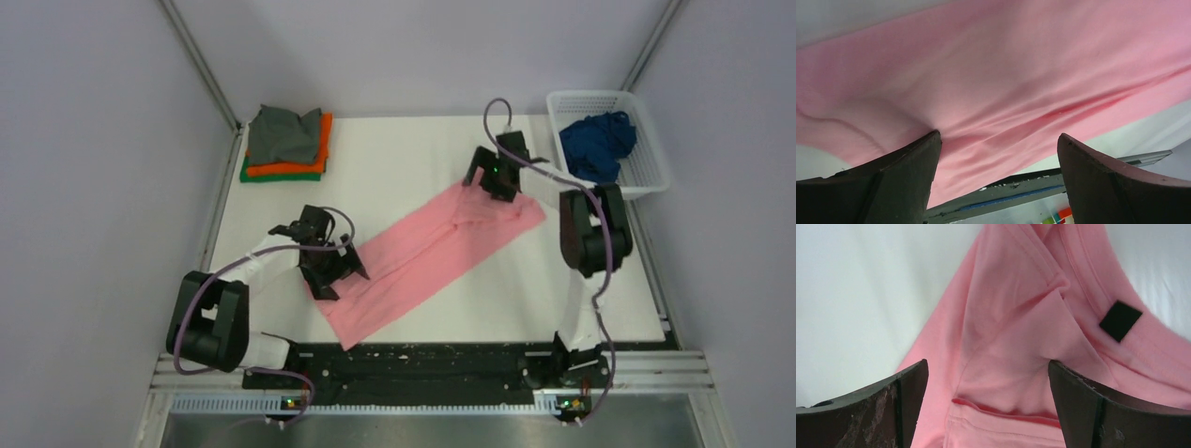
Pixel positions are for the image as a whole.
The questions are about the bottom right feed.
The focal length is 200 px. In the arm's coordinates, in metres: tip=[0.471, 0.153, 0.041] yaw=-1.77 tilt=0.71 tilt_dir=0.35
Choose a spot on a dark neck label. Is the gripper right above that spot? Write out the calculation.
Dark neck label: at (1121, 320)
Going straight down, the gripper lands at: (993, 360)
Gap right in the image ≈ 0.081 m
Gap up in the image ≈ 0.038 m
Image right, in the arm's axes = (cos(yaw), sin(yaw)) = (cos(-1.77), sin(-1.77)) = (-0.198, -0.980)
Image up, in the arm's axes = (-sin(yaw), cos(yaw)) = (0.980, -0.198)
Move = gap right × image right + gap up × image up = 0.081 × (-0.198, -0.980) + 0.038 × (0.980, -0.198) = (0.021, -0.087) m
New position = tip + move = (0.471, 0.153) + (0.021, -0.087) = (0.492, 0.066) m
Distance to move = √(0.021² + (-0.087)²) = 0.089 m
Lined up (within 0.02 m)? 0.089 ≥ 0.02, so no
